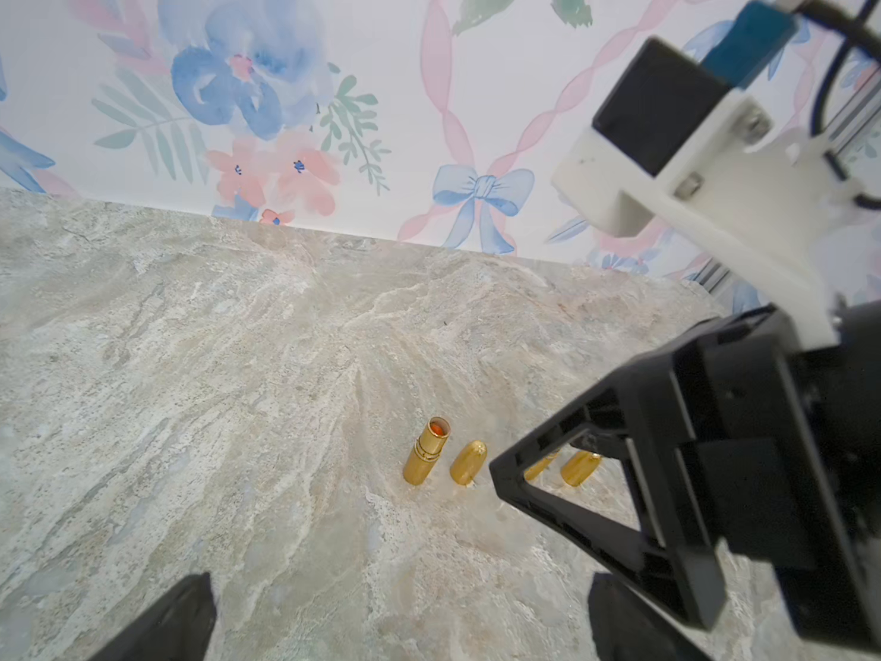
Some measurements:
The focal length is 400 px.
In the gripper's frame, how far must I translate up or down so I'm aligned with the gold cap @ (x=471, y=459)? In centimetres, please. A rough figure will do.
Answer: down: 11
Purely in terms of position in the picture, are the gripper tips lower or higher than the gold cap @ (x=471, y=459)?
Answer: lower
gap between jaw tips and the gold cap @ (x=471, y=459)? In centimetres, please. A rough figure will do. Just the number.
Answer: 21
